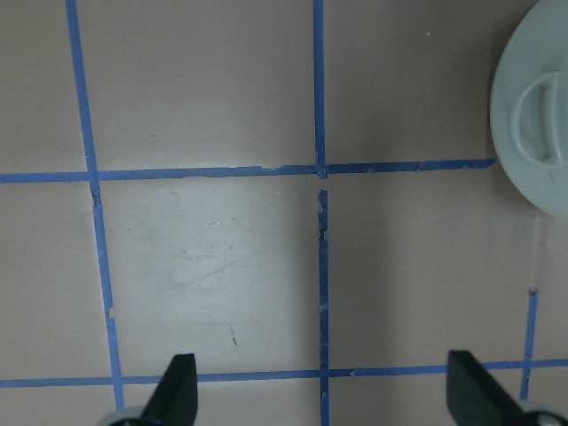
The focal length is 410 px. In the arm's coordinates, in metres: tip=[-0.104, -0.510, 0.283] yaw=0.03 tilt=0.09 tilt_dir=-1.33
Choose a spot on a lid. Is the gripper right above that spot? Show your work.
Lid: at (529, 95)
Where the gripper would land: (293, 216)
Offset right in the picture: about 0.178 m
Offset up in the picture: about 0.117 m
Picture right, in the arm's axes = (cos(yaw), sin(yaw)) = (cos(0.03), sin(0.03)) = (1.000, 0.030)
Picture up, in the arm's axes = (-sin(yaw), cos(yaw)) = (-0.030, 1.000)
Move = offset right * picture right + offset up * picture up = 0.178 * (1.000, 0.030) + 0.117 * (-0.030, 1.000) = (0.174, 0.122) m
Goal = tip + move = (-0.104, -0.510) + (0.174, 0.122) = (0.070, -0.388) m
Distance to move = sqrt(0.174^2 + 0.122^2) = 0.213 m
Lined up (within 0.02 m)? 0.213 >= 0.02, so no
